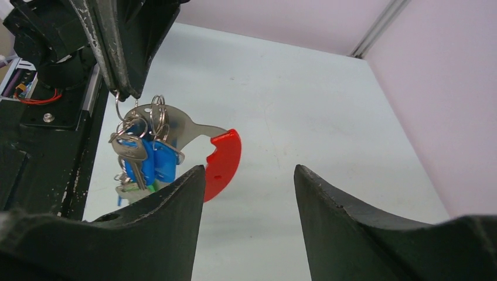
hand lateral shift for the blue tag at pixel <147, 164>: 69 millimetres left.
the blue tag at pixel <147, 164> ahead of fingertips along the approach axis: 14 millimetres.
